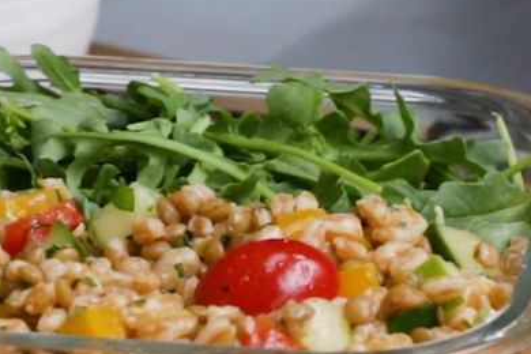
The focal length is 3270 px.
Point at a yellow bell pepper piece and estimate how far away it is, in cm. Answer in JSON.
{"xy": [26, 203], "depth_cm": 66.2}
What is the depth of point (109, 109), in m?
0.700
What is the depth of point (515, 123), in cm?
71.9
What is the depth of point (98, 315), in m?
0.610
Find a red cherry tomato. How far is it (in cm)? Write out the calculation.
Position in the image: (268, 277)
Opposite edges: (198, 286), (335, 268)
Apparent size = sqrt((335 - 198)**2 + (286 - 268)**2) = 138 px
True size ~ 2.7 cm
Distance = focal length * true size / apparent size = 3270 * 2.7 / 138 = 64.0 cm
